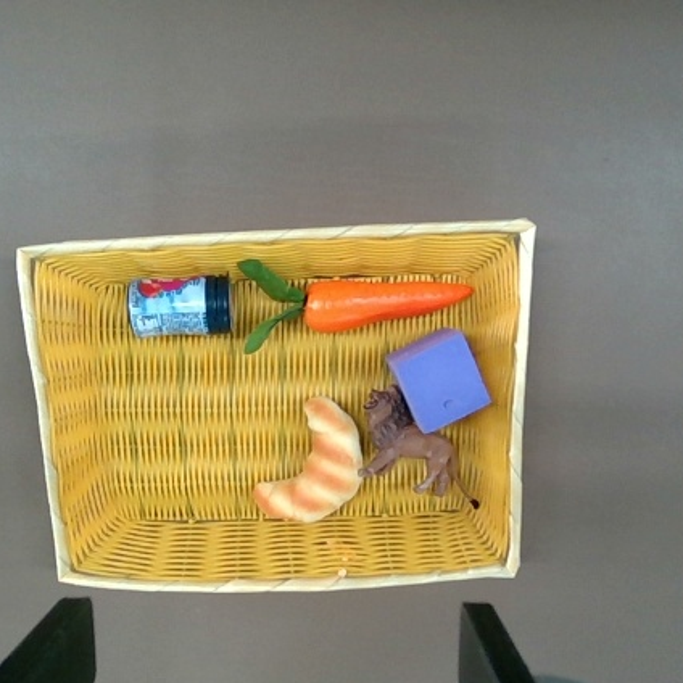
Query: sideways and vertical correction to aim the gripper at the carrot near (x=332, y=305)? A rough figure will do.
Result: 21 millimeters right; 87 millimeters up
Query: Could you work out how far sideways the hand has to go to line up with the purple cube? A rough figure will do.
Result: 102 millimeters right
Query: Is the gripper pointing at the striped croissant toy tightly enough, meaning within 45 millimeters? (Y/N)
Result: N
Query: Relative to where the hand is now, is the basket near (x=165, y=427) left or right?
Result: Left
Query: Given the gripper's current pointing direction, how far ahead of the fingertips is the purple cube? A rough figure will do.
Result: 328 millimeters
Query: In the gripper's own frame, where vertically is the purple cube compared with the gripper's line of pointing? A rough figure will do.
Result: 33 millimeters up
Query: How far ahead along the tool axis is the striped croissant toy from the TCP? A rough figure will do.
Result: 365 millimeters
